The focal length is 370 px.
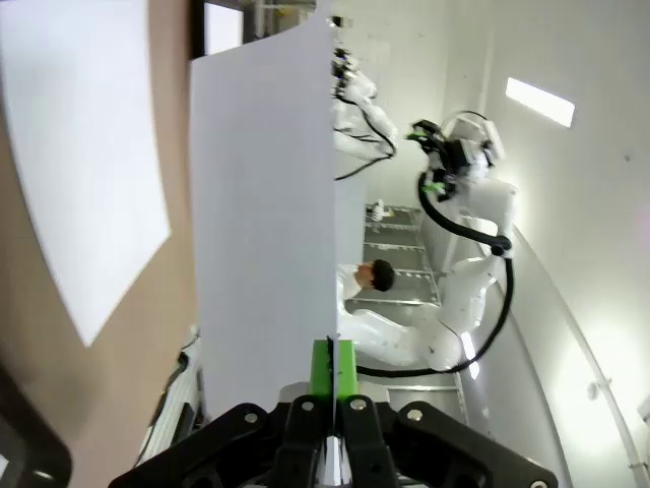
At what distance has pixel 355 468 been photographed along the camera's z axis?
76 millimetres

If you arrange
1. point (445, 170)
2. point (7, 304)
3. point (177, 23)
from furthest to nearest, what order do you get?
point (445, 170) → point (177, 23) → point (7, 304)

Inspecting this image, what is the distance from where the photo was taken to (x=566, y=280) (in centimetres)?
233.2

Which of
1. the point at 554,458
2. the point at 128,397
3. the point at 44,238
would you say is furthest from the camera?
the point at 554,458

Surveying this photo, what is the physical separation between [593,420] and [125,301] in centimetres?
261.7

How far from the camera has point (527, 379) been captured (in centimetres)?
254.9

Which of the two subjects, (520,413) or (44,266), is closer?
(44,266)

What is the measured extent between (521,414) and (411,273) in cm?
279.3

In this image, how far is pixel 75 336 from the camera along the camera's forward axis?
265mm

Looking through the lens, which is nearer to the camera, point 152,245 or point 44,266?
point 44,266

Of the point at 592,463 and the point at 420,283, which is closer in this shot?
the point at 592,463

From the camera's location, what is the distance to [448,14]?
4.256 metres

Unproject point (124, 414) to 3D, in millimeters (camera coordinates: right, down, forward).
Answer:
(-223, 190, 343)

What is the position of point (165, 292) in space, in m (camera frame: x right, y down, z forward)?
(-0.209, 0.062, 0.458)

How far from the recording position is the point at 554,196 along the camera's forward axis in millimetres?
2569

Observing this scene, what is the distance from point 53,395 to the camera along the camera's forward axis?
22.5 centimetres

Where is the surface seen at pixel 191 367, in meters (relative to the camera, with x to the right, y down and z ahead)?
(-0.367, 0.341, 0.952)

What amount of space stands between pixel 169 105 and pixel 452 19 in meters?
5.307

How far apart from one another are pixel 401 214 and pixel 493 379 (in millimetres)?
3303

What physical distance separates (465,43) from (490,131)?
15.613 ft

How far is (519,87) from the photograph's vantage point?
307.0cm

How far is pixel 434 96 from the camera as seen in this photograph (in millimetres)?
4919

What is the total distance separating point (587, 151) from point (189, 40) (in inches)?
109.24
